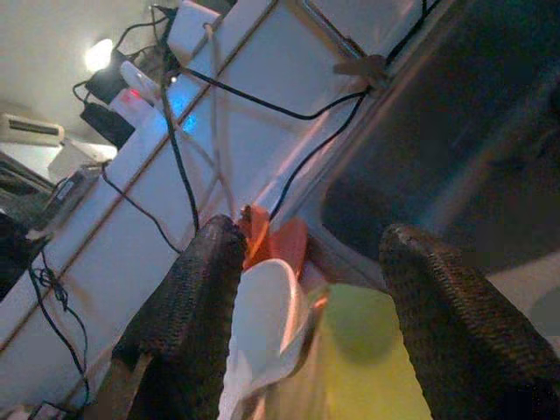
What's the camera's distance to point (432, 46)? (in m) About 0.473 m
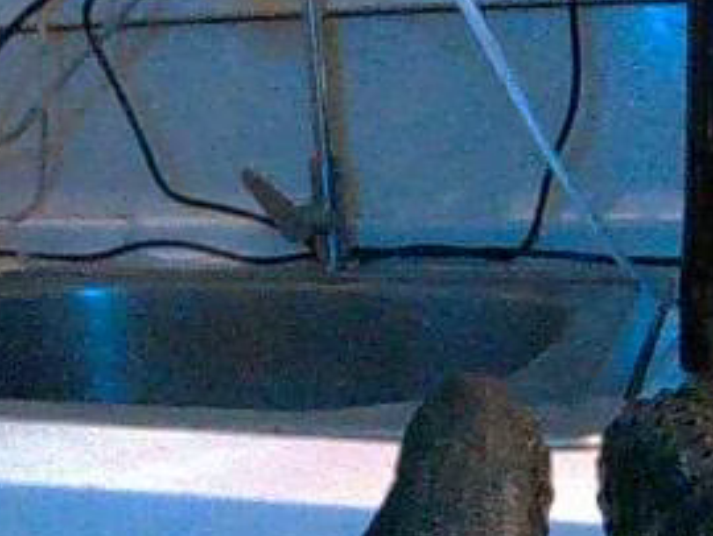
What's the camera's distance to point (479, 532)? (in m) About 0.075 m
